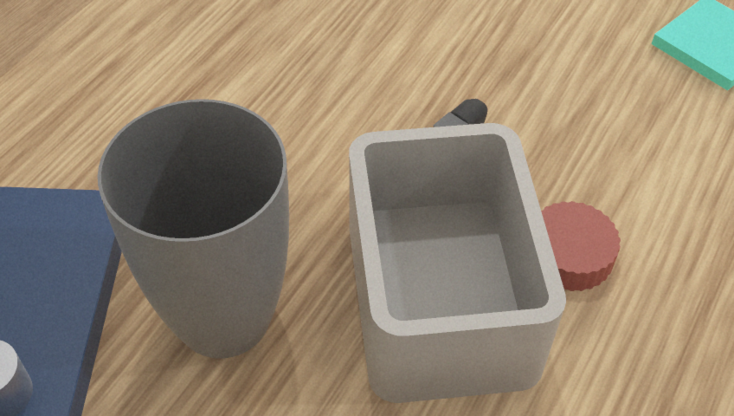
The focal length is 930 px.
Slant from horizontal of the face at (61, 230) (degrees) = 0
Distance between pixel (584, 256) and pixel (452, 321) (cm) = 11
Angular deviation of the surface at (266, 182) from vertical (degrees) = 4
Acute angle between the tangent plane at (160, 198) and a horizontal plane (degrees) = 84
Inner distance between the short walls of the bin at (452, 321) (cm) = 10
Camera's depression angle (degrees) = 52
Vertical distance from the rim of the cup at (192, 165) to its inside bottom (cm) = 11
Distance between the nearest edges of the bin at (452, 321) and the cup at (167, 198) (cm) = 3
